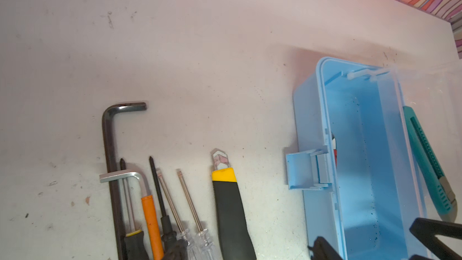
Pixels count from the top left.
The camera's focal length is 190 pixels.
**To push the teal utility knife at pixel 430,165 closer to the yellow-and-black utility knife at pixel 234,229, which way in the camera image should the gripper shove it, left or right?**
Left

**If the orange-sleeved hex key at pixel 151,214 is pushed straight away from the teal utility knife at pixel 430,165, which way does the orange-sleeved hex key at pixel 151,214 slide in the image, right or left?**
Left

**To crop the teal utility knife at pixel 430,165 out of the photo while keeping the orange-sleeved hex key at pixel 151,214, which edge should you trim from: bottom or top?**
Top

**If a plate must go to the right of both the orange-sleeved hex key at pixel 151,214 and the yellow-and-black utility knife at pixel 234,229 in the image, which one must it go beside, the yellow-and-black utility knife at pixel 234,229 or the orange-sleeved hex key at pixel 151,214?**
The yellow-and-black utility knife

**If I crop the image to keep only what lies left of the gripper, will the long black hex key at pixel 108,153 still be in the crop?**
Yes

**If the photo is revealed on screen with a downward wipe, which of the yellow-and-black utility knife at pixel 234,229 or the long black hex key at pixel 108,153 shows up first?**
The long black hex key

